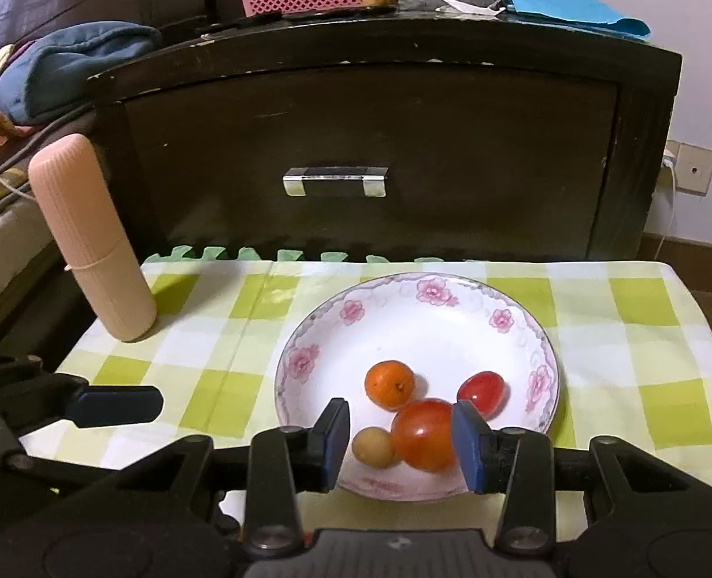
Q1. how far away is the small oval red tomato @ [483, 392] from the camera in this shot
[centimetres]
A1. Looks like 24.7 centimetres.

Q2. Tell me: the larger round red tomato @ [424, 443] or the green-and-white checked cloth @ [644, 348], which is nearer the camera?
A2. The larger round red tomato is nearer the lens.

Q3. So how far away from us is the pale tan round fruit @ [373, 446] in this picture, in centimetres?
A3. The camera is 23.1 centimetres from the pale tan round fruit @ [373, 446].

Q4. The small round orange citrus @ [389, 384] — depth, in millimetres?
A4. That's 258 millimetres.

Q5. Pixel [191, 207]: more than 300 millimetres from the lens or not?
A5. Yep.

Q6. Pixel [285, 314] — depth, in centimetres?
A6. It's 36.2 centimetres away.

